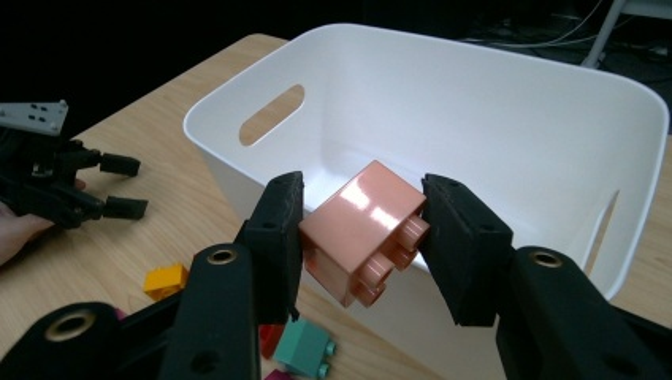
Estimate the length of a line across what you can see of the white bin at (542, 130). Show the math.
True size: about 26.3 cm
Opposite edges: (204, 98), (651, 195)
Size in pixels = sqrt((651 - 204)^2 + (195 - 98)^2) = 457 px
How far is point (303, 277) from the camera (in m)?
0.29
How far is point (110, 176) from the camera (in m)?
0.44
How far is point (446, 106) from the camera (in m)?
0.30
